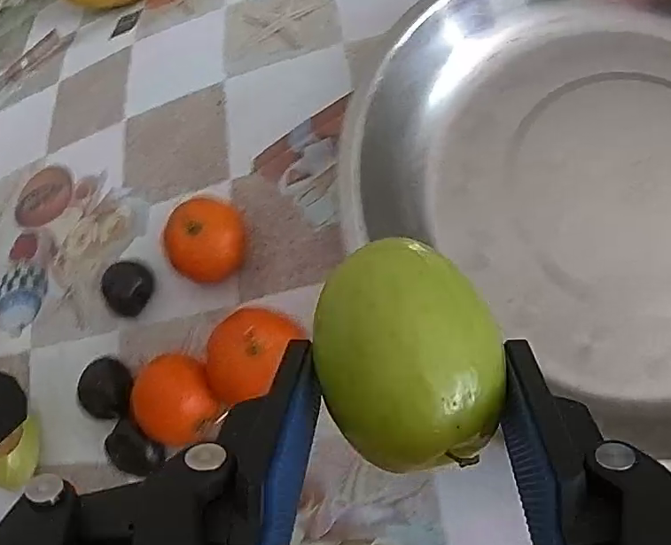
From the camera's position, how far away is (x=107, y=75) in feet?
1.019

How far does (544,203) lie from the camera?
204 mm

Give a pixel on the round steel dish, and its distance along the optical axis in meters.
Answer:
[628,192], 0.194 meters

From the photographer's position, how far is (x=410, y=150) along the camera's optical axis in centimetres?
21.8

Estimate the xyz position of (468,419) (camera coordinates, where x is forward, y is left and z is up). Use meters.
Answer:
(0.095, -0.024, -0.027)

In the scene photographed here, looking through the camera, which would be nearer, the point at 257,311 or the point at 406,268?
the point at 406,268

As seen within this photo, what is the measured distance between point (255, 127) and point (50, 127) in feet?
0.527

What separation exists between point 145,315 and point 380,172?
0.128 metres

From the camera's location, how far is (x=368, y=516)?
0.612ft

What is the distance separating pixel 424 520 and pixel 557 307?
0.092 meters

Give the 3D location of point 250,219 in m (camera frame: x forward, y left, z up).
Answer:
(0.244, 0.039, 0.023)

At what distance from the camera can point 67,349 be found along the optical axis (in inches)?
9.99

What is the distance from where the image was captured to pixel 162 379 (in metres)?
0.194

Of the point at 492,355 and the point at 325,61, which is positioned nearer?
the point at 492,355

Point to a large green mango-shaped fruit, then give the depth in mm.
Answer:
(410, 352), 95 mm

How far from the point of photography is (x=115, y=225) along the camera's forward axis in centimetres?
26.9

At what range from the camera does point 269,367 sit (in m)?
0.185

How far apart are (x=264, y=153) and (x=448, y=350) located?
18.1 centimetres

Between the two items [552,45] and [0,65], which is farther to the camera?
[0,65]
